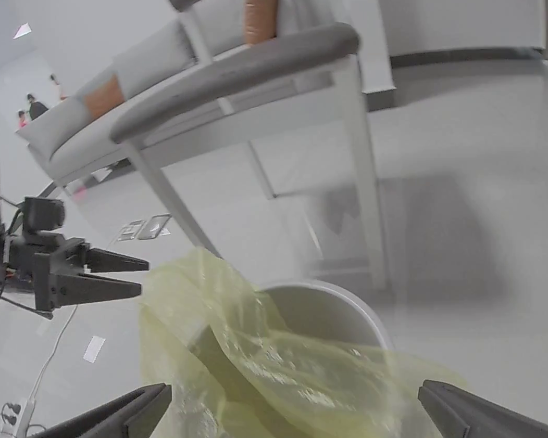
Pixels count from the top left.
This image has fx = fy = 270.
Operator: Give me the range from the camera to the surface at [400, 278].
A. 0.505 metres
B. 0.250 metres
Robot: A
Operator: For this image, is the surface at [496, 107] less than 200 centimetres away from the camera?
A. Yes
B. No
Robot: A
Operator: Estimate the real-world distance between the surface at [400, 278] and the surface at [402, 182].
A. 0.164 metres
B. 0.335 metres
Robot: B
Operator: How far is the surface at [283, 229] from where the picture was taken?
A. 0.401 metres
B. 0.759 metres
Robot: B
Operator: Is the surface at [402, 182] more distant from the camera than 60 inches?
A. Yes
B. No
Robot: B
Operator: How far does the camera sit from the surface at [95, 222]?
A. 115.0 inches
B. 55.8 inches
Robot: B
